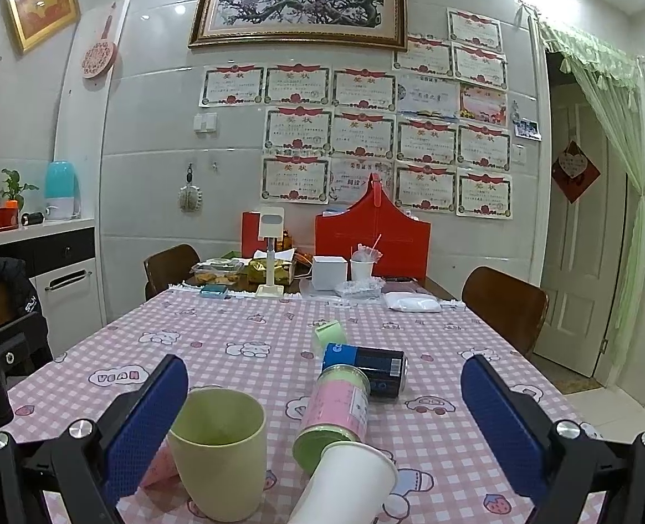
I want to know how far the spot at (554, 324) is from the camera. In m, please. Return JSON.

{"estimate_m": 2.036}

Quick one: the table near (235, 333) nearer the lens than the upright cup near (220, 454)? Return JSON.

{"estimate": false}

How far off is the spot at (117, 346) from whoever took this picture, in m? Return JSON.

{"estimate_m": 0.518}

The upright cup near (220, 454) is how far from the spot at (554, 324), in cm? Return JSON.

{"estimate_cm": 255.4}

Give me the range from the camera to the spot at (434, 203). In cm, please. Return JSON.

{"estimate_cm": 137.6}

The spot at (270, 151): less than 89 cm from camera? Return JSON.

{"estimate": false}

